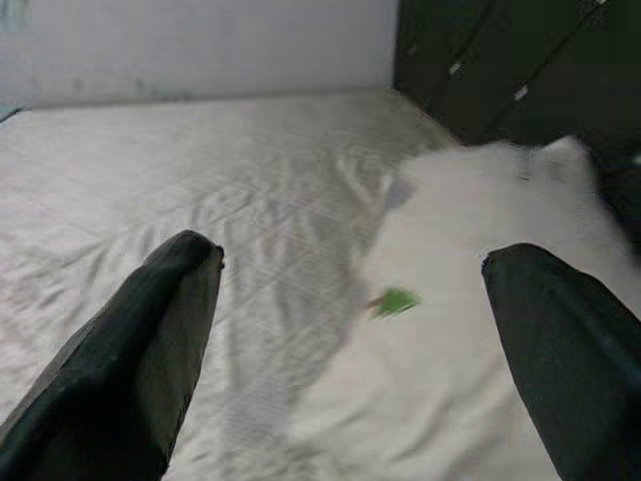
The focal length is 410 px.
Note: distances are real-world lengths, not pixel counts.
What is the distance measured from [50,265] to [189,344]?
0.718 m

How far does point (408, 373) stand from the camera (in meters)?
0.344

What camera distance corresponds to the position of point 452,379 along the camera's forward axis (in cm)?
32.7

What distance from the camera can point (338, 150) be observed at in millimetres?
1037

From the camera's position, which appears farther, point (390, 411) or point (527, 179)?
point (527, 179)

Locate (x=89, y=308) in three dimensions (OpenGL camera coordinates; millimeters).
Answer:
(-333, -102, -586)

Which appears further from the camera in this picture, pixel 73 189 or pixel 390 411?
pixel 73 189

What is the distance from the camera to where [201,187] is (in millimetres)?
880

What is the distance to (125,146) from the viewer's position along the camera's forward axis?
1060 millimetres

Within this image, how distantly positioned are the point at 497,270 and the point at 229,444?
1.336ft

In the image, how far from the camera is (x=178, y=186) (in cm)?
88.5

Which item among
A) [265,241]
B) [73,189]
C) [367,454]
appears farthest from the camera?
[73,189]

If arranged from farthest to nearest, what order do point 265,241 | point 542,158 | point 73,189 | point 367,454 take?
1. point 73,189
2. point 265,241
3. point 542,158
4. point 367,454

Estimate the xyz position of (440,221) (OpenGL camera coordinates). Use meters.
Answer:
(0.137, 0.017, -0.477)

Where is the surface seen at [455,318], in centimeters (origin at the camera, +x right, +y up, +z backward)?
(11.7, -7.2, -36.3)

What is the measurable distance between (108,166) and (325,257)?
61.3 cm

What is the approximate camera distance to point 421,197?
54.5cm

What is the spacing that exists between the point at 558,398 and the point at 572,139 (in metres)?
0.760

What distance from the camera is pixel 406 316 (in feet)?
1.261

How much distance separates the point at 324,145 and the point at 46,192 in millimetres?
637

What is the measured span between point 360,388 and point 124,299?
1.055 ft

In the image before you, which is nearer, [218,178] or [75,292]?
[75,292]

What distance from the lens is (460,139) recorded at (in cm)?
104.9
